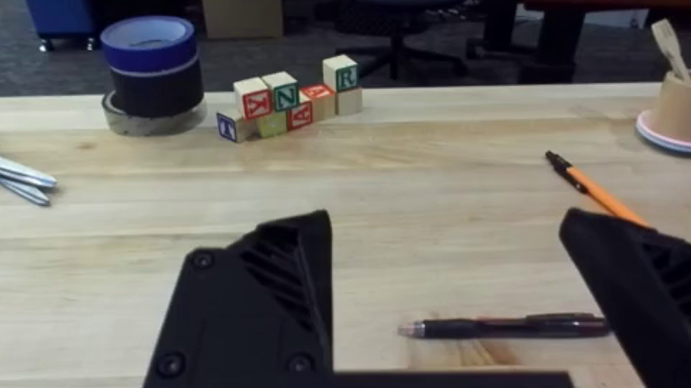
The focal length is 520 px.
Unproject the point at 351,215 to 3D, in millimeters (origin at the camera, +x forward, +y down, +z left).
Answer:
(460, 19, -5)

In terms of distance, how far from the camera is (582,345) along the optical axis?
1.160 feet

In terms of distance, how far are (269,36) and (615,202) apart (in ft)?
9.663

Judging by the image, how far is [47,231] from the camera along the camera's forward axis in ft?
1.449

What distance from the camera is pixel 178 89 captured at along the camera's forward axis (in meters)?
0.544

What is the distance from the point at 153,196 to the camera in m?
0.482

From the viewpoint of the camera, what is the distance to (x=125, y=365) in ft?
1.106

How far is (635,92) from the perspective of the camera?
0.652 meters

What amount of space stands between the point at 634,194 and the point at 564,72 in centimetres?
114.7

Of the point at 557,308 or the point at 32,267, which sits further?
the point at 32,267

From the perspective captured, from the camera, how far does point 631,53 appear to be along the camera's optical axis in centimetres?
289.0

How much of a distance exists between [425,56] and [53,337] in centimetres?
252.8

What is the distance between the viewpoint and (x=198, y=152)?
541 mm

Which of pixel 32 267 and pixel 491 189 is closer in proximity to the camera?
pixel 32 267

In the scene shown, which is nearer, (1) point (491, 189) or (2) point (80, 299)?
(2) point (80, 299)

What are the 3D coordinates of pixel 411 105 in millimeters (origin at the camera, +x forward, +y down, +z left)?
(626, -107, -79)

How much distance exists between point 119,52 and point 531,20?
3184 millimetres
